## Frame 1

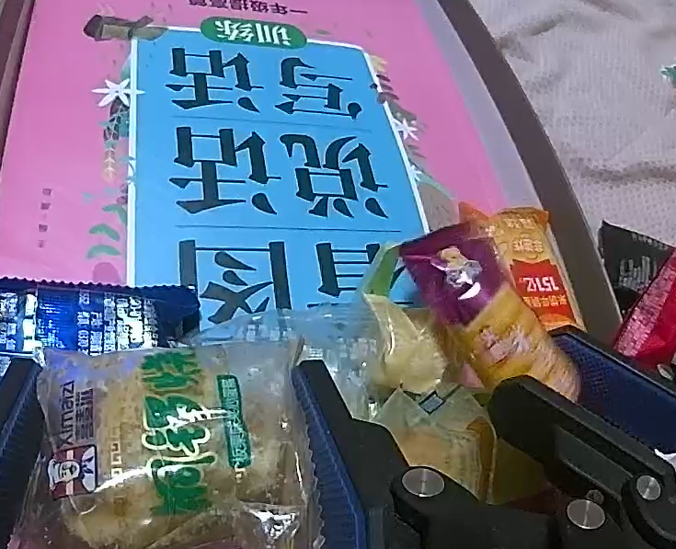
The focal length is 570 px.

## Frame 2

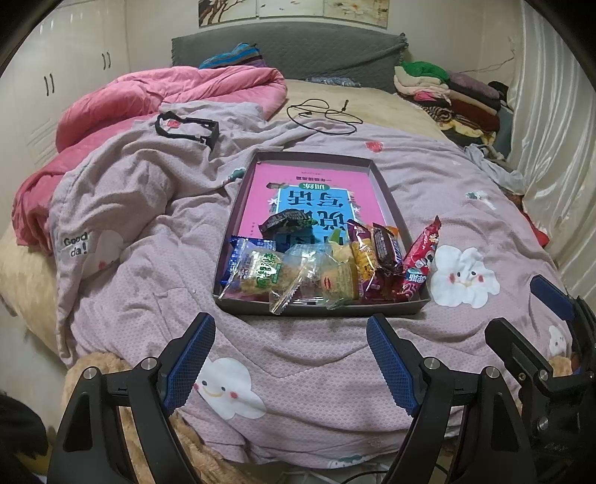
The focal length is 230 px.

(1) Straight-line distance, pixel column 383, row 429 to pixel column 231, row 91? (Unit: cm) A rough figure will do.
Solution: 104 cm
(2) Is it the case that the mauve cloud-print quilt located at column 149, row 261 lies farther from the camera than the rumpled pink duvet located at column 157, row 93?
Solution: No
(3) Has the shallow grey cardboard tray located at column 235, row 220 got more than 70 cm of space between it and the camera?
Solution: No
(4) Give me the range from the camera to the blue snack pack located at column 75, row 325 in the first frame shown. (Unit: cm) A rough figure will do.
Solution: 13 cm
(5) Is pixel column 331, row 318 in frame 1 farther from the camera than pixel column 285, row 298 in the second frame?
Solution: No
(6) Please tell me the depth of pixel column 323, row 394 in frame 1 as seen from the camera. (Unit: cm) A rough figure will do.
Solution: 11 cm
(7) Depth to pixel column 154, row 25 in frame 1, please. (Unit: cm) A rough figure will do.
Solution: 23 cm
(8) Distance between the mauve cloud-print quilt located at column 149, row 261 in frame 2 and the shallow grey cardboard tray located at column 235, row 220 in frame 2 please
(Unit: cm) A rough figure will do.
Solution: 13 cm
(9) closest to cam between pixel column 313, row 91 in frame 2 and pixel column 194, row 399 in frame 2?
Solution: Pixel column 194, row 399 in frame 2
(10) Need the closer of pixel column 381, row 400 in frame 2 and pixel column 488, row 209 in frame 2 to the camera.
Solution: Pixel column 381, row 400 in frame 2
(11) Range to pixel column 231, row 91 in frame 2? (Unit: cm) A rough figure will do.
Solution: 71 cm
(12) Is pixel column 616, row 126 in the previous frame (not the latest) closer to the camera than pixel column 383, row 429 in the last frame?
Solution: No
